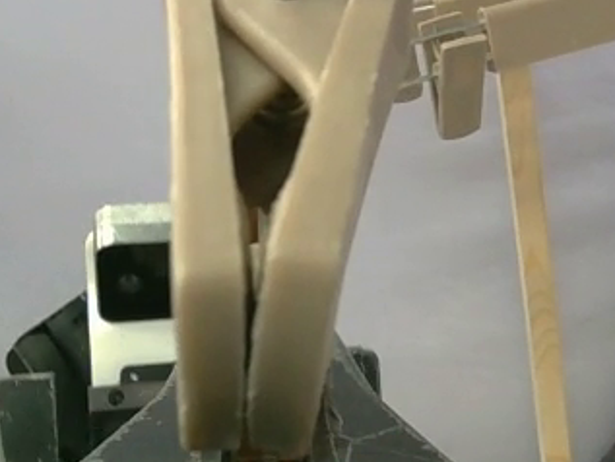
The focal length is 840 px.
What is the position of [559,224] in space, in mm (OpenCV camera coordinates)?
(233, -6, 785)

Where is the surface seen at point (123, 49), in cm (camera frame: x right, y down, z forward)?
(-15.8, -15.5, 71.5)

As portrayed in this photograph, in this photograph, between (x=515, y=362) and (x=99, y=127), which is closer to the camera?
(x=99, y=127)

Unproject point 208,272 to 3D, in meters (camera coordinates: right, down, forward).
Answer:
(-0.009, 0.004, 0.075)

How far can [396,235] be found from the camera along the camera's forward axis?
2.547 feet

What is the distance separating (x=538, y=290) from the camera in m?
0.695

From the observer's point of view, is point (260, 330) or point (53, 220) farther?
point (53, 220)

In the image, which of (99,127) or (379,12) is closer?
(379,12)

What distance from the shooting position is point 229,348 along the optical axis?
7.7cm

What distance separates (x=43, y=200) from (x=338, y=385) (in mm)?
683

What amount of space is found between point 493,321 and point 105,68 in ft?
1.401

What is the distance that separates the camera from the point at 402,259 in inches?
30.84

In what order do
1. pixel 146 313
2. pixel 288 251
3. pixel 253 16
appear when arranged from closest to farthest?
pixel 288 251 → pixel 253 16 → pixel 146 313

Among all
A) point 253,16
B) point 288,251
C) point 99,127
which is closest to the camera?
point 288,251

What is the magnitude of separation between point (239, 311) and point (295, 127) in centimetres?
2.6

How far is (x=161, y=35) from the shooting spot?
715 millimetres

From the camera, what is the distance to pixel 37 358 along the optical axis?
0.375 metres

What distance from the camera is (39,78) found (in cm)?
71.8

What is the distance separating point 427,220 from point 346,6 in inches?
27.01

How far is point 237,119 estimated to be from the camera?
91mm

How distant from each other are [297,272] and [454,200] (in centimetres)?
71.0

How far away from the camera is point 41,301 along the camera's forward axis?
77.4 cm
